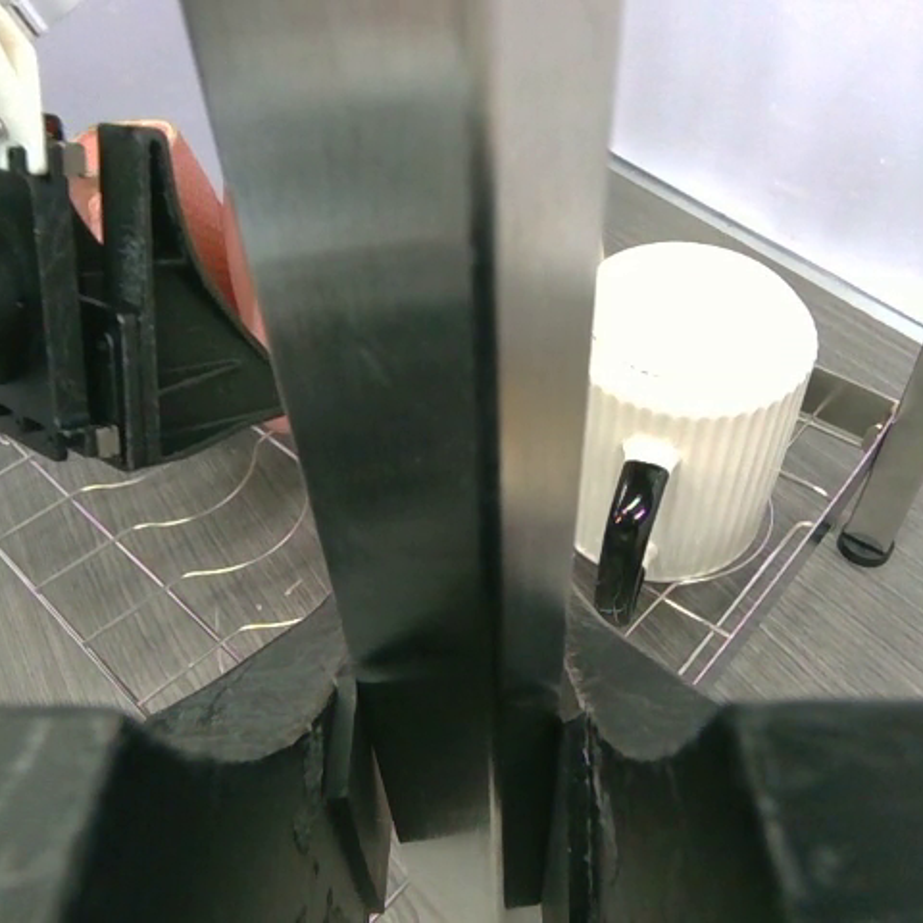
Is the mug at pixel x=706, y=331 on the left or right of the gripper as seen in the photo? Looks like right.
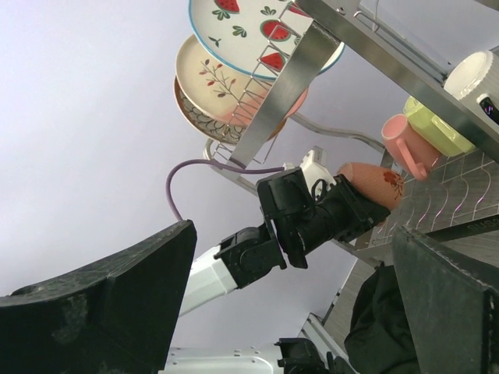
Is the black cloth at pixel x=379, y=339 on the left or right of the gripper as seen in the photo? Looks like right.
